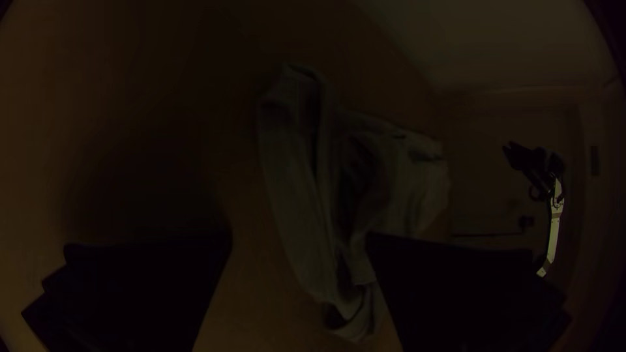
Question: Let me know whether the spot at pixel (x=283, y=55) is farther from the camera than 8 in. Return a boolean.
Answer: False

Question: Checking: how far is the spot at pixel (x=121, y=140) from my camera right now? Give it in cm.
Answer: Approx. 7.8 cm

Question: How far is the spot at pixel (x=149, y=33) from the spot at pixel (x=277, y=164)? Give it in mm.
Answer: Approx. 109 mm

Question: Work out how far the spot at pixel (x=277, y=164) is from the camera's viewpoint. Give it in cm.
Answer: Approx. 12.8 cm

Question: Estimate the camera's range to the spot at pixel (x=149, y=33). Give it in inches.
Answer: Approx. 3.3 in

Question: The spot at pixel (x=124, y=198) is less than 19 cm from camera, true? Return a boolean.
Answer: True

